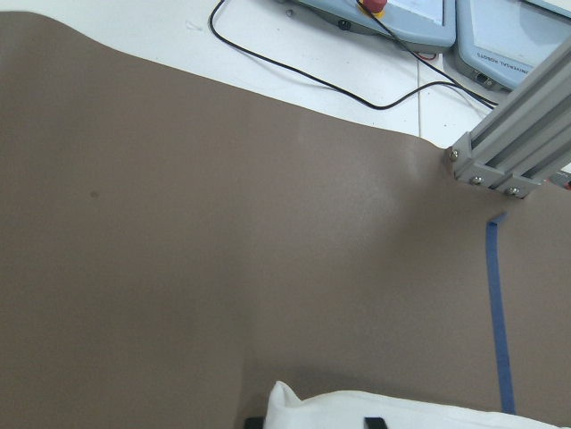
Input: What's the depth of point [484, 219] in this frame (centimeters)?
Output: 32 centimeters
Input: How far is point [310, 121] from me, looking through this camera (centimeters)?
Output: 32 centimeters
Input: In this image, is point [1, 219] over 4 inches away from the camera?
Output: yep
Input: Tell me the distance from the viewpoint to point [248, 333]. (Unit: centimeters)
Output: 23 centimeters
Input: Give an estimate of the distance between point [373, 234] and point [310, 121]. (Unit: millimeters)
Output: 100 millimeters
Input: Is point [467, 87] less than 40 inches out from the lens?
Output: yep
